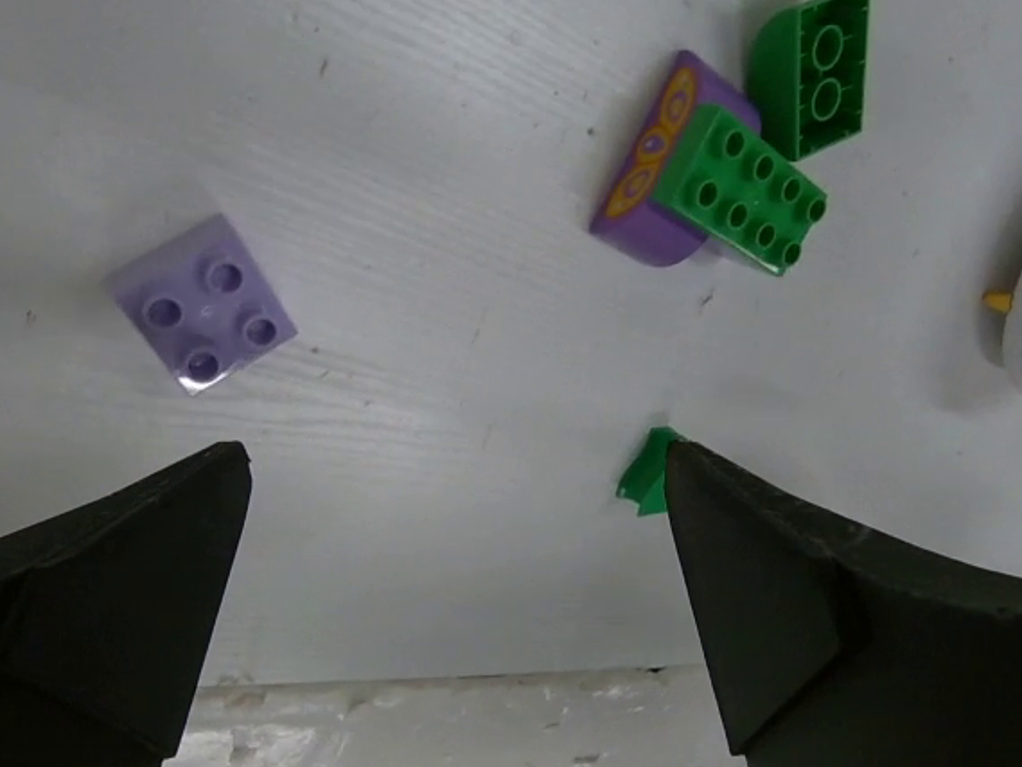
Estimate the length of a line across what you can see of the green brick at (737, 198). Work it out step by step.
Physical span: about 3.0 cm
Edge pixels: (716, 236), (769, 146)
Apparent span = sqrt((769 - 716)^2 + (236 - 146)^2) = 104 px
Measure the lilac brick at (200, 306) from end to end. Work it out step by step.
Physical span: about 3.3 cm
Edge pixels: (164, 247), (238, 367)
Apparent span = sqrt((238 - 164)^2 + (367 - 247)^2) = 141 px
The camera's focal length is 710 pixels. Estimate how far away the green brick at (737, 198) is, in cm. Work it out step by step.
Depth = focal length * physical span / apparent span = 710 * 3.0 / 104 = 20.5 cm
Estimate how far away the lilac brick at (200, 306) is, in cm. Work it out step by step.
Depth = focal length * physical span / apparent span = 710 * 3.3 / 141 = 16.6 cm
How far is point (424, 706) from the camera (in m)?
0.29
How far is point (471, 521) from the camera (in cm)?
25.9
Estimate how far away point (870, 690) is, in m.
0.07
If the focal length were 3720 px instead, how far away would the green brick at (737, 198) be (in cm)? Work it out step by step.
Depth = focal length * physical span / apparent span = 3720 * 3.0 / 104 = 107.3 cm
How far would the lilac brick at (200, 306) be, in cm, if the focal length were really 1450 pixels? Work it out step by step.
Depth = focal length * physical span / apparent span = 1450 * 3.3 / 141 = 33.9 cm
